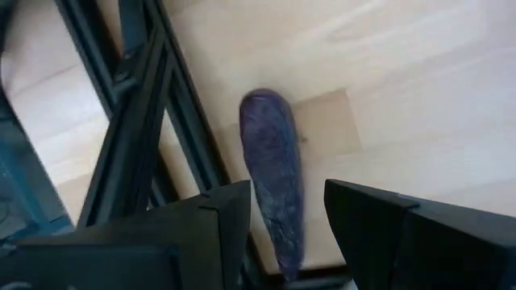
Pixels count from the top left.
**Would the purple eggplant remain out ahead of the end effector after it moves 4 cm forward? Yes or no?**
Yes.

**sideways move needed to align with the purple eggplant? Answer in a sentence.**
I'd say 0.3 cm left.

